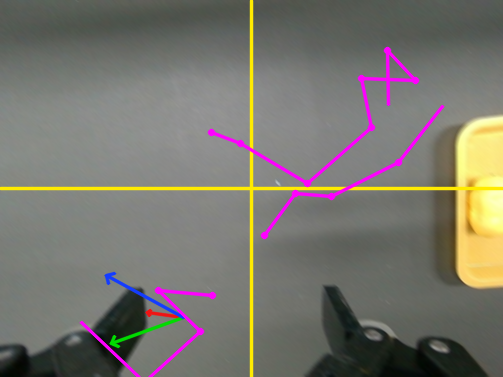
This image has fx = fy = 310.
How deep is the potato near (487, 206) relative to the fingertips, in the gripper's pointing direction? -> 276 millimeters in the pointing direction.
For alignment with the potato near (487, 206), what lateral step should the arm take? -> Probably 349 millimeters to the right.
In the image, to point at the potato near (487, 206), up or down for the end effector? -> Camera frame says up.
